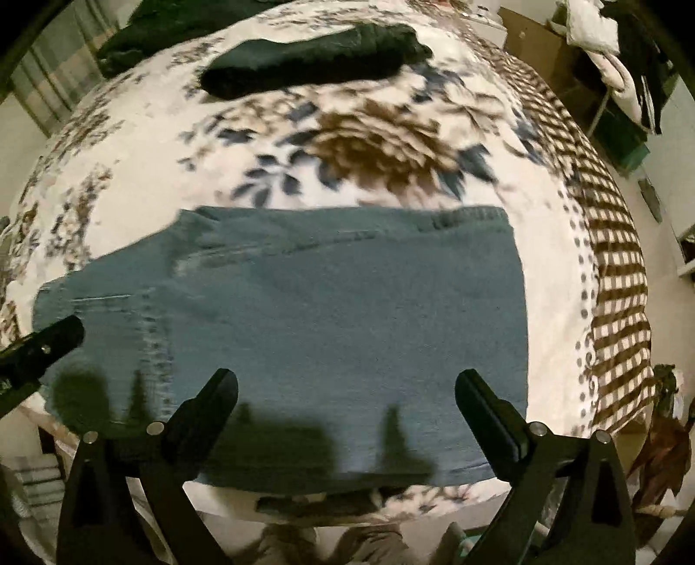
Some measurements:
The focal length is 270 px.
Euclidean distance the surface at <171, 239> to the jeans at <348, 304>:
17.4 cm
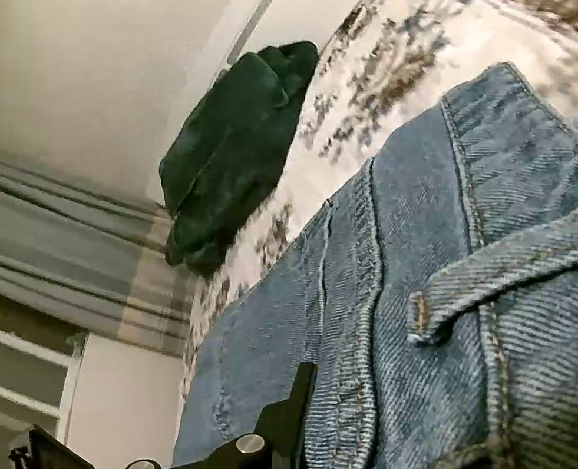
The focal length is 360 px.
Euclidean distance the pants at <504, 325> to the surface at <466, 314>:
1.1 cm
